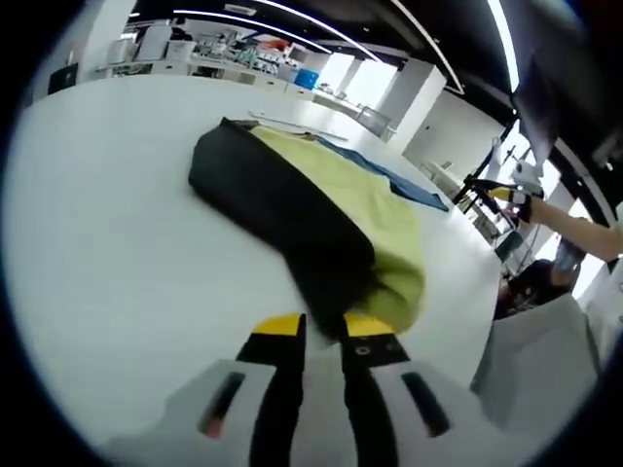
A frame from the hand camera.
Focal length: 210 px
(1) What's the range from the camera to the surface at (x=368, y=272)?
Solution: 144 mm.
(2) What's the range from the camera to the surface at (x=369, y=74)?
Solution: 4474 mm.
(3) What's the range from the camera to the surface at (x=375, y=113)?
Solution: 2639 mm.
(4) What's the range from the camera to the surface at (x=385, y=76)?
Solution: 4153 mm.
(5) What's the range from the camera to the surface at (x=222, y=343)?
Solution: 90 mm.
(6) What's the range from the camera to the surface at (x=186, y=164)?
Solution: 182 mm.
